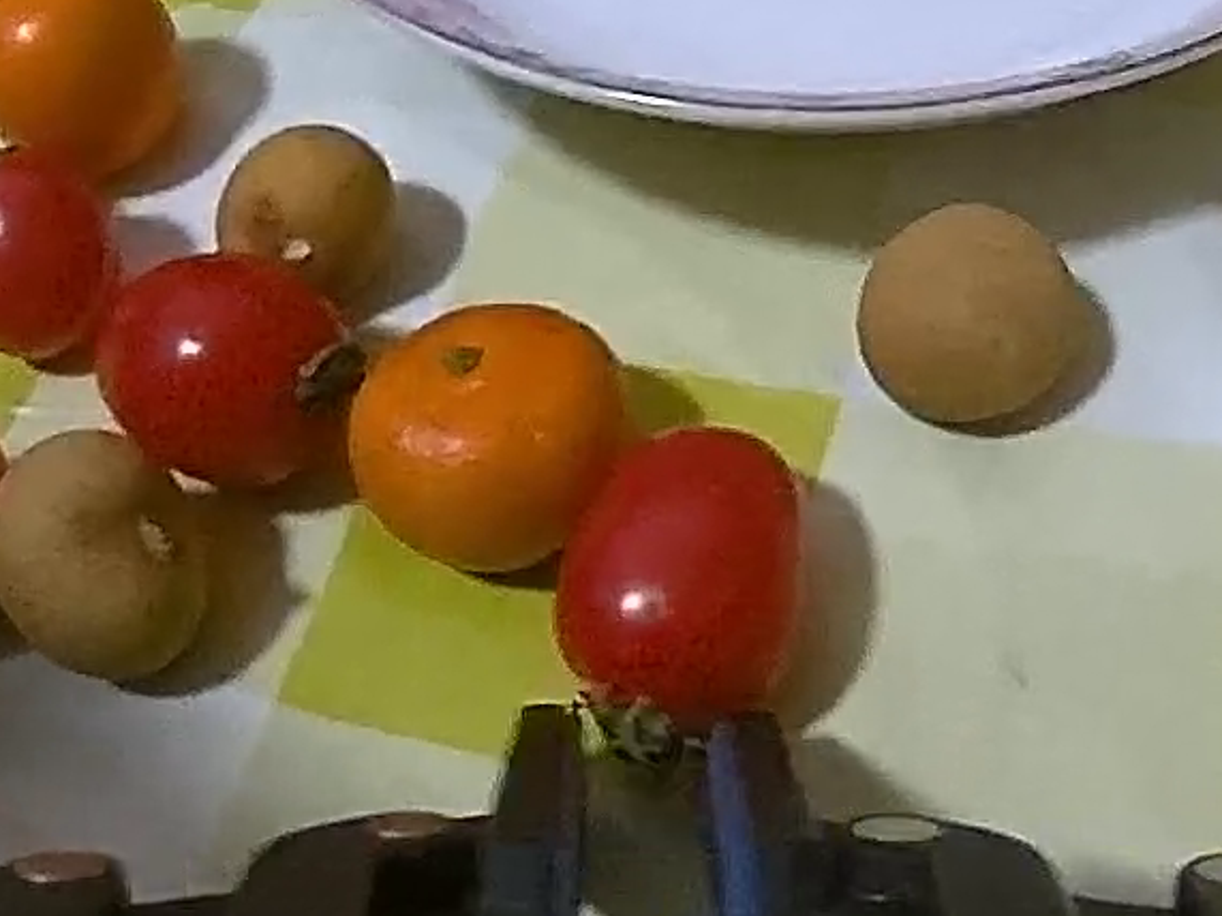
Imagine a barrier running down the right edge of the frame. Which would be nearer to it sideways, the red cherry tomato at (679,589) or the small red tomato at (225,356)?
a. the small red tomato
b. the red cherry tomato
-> b
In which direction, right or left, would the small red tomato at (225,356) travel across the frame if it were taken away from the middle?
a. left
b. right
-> a
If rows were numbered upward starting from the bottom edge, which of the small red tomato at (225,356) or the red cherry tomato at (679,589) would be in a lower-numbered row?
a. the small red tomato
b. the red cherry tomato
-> b
